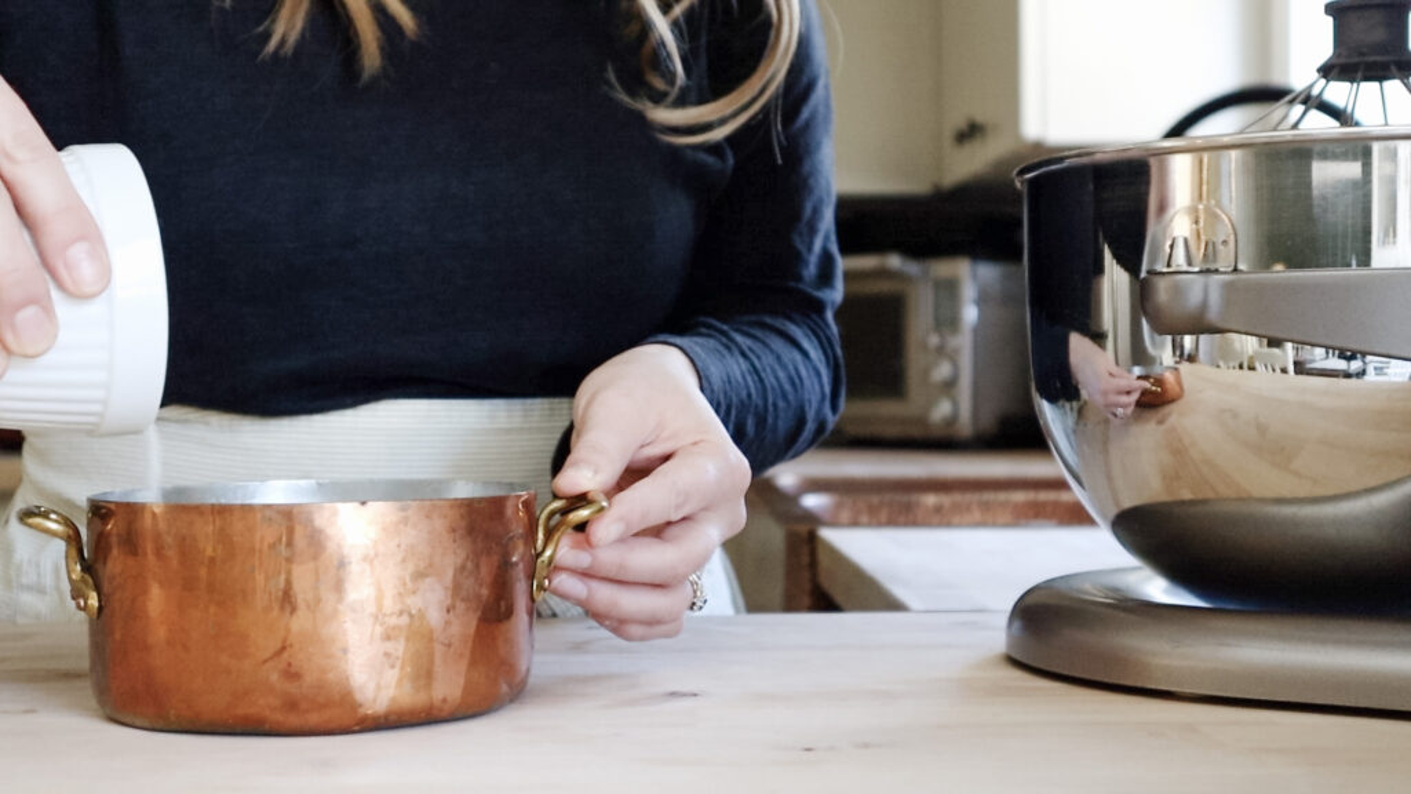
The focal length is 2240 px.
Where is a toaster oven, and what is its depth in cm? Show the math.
Pixel: (934, 350)
Edges: (843, 272), (1039, 437)
Span in the image = √((1039 - 843)² + (437 - 272)²) = 256 px
Actual span ≈ 30.3 cm
Depth = focal length × actual span / span in the image = 2240 × 30.3 / 256 = 265.1 cm
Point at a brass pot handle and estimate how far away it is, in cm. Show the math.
Pixel: (69, 553)
Edges: (40, 505), (97, 616)
Span in the image = √((97 - 40)² + (616 - 505)²) = 125 px
Actual span ≈ 4.4 cm
Depth = focal length × actual span / span in the image = 2240 × 4.4 / 125 = 78.8 cm
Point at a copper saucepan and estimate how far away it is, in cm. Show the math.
Pixel: (312, 600)
Edges: (79, 608), (544, 586)
Span in the image = √((544 - 79)² + (608 - 586)²) = 466 px
Actual span ≈ 16.0 cm
Depth = focal length × actual span / span in the image = 2240 × 16.0 / 466 = 76.9 cm
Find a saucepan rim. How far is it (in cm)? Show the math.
Pixel: (307, 491)
Edges: (88, 499), (532, 491)
Span in the image = √((532 - 88)² + (499 - 491)²) = 444 px
Actual span ≈ 17.8 cm
Depth = focal length × actual span / span in the image = 2240 × 17.8 / 444 = 89.8 cm
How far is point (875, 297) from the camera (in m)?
2.690
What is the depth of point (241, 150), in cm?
111.9
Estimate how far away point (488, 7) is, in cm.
116.0
